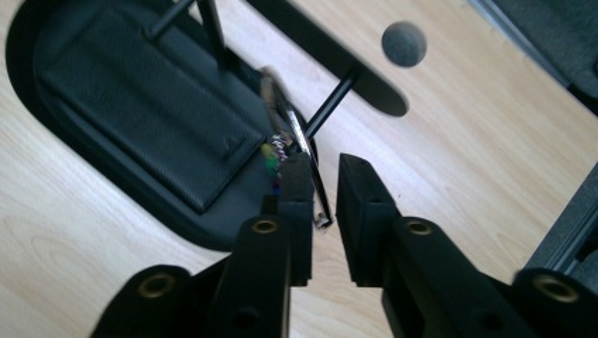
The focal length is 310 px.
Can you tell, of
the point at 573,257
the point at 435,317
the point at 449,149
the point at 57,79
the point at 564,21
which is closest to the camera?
the point at 435,317

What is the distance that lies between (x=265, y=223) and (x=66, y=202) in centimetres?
29.0

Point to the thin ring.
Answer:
(301, 137)

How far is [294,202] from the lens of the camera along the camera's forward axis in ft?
0.25

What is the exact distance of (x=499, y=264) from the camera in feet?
1.07

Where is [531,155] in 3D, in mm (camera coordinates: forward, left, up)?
(334, -255, 14)

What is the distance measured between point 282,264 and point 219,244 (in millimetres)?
247

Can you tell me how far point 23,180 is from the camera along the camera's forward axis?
0.28 meters

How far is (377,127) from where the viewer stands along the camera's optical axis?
0.32 metres

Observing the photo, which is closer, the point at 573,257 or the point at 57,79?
the point at 57,79

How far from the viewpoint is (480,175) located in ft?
1.07

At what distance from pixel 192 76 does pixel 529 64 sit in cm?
36.1

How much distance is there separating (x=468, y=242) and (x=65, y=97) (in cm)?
41.4

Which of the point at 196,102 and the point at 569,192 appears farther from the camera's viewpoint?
the point at 569,192

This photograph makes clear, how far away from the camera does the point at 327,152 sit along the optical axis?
1.011 ft

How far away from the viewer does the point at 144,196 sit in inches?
11.25

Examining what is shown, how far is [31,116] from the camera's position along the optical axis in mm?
278

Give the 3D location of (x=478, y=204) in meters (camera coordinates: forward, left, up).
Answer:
(0.325, -0.192, -0.039)
